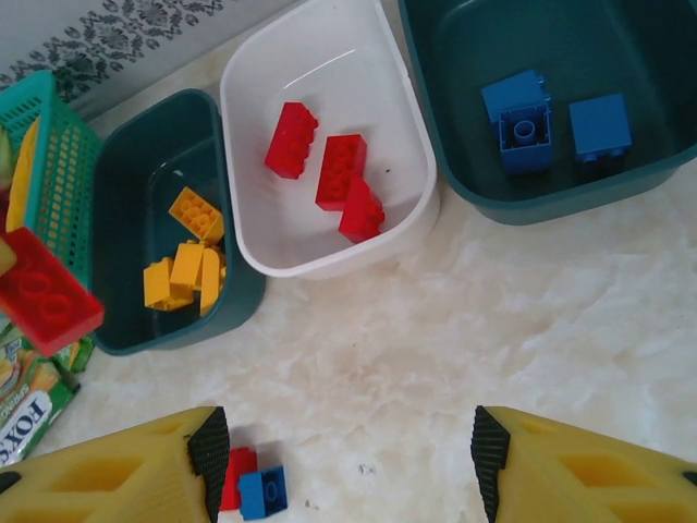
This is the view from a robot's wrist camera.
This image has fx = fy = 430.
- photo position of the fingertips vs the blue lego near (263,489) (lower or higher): higher
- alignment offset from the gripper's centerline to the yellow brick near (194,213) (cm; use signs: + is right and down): -15, 7
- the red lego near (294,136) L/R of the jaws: left
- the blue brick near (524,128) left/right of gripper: right
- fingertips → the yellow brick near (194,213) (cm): 38
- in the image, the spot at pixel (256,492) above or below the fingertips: below
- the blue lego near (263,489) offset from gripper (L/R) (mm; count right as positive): -64
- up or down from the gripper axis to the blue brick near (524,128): up
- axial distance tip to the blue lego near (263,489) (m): 0.14
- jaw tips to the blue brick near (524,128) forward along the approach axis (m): 0.24
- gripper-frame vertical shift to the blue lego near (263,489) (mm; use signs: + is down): 215
